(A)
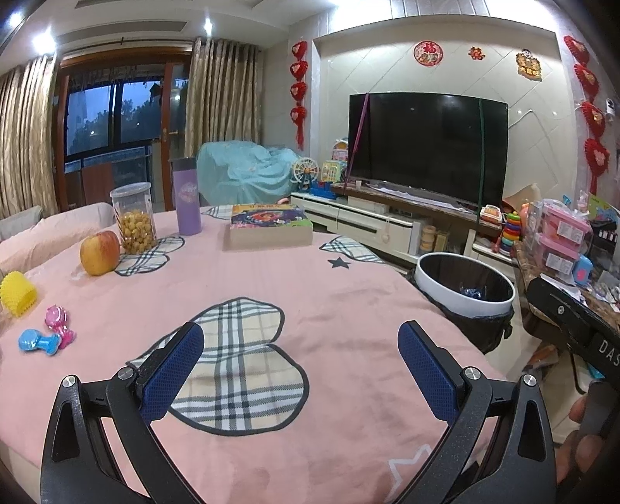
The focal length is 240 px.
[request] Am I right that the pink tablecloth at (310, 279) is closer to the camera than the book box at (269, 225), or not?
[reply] Yes
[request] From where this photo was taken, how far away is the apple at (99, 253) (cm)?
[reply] About 32.8 cm.
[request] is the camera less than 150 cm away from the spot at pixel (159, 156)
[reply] No
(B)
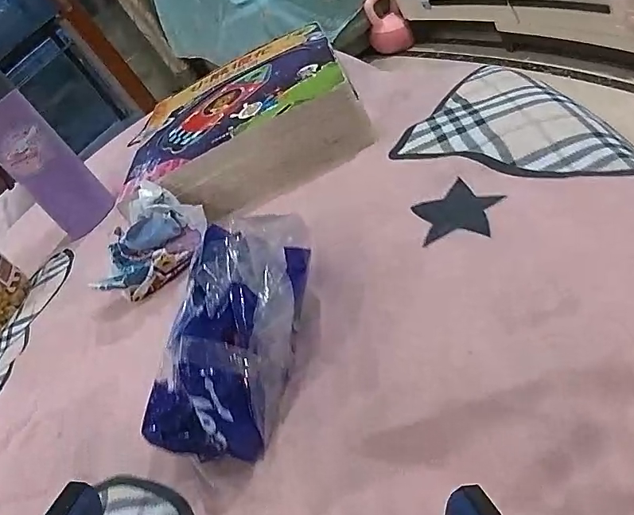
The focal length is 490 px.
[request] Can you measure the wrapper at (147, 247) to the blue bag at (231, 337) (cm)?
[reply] My estimate is 13.7 cm.
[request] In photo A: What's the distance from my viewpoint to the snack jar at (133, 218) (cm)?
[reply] Around 43.7 cm.
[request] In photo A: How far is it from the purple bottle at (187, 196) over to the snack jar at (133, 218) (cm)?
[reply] Close to 14.3 cm.
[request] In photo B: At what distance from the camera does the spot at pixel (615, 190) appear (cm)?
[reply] Around 18.5 cm.
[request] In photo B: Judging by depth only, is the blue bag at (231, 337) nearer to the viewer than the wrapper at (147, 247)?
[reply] Yes
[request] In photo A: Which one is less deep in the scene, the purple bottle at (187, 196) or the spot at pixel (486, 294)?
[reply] The spot at pixel (486, 294) is closest.
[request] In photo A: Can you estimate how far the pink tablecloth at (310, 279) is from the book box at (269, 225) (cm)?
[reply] Looks like 17.2 cm.
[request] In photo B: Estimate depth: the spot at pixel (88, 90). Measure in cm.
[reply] Approximately 351.4 cm.
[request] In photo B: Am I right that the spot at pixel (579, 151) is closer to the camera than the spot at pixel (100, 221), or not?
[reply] Yes
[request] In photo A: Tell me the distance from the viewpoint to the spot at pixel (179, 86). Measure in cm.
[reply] Roughly 203.6 cm from the viewpoint.
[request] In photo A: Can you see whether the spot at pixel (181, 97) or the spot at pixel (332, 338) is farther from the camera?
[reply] The spot at pixel (181, 97) is further away.
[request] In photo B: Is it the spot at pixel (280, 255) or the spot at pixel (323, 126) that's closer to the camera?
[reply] Looks like the spot at pixel (280, 255).
